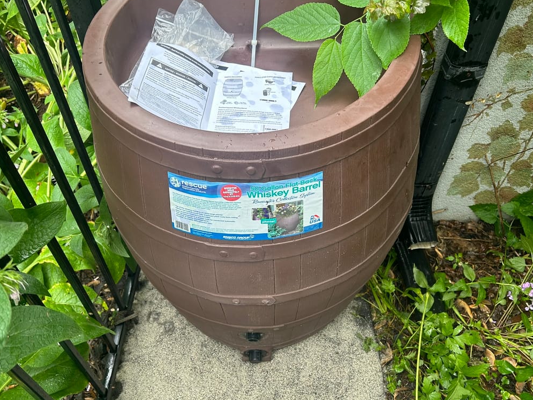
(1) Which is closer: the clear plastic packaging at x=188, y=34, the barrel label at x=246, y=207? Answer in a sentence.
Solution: Between the barrel label at x=246, y=207 and the clear plastic packaging at x=188, y=34, the nearer to the camera turns out to be the barrel label.
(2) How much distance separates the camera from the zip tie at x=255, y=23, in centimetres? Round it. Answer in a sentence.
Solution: The range from the camera to the zip tie at x=255, y=23 is 153cm.
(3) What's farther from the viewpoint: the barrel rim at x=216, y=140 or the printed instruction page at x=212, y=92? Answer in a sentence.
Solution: Comparing the printed instruction page at x=212, y=92 and the barrel rim at x=216, y=140, the more distant object is the printed instruction page.
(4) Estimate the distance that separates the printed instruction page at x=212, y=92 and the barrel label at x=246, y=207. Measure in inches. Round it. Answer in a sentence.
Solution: The Euclidean distance from the printed instruction page at x=212, y=92 to the barrel label at x=246, y=207 measures 14in.
